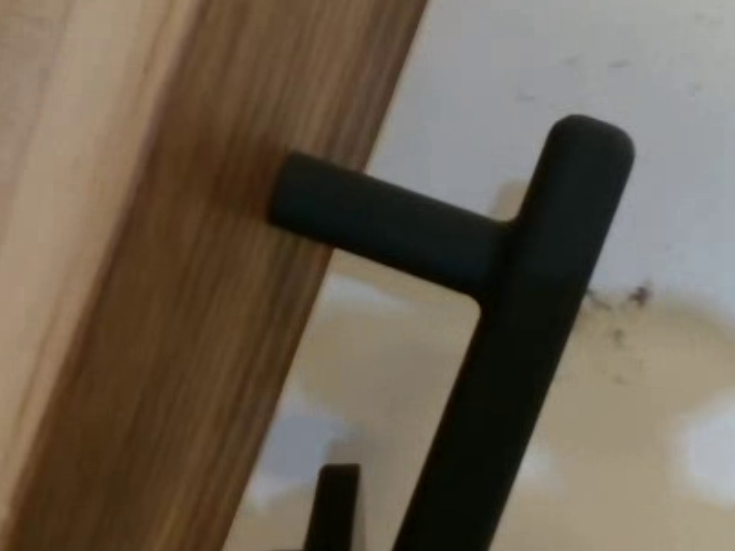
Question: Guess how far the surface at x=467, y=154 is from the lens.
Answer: ~260 mm

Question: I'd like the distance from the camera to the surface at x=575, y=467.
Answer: ~248 mm

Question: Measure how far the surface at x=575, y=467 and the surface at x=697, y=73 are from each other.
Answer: ~94 mm

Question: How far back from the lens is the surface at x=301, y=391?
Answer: ~263 mm

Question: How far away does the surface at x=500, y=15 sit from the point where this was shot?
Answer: ~261 mm

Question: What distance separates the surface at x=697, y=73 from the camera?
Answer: ~251 mm

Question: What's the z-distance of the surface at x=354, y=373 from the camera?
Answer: ~261 mm

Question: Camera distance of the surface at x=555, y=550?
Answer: ~248 mm

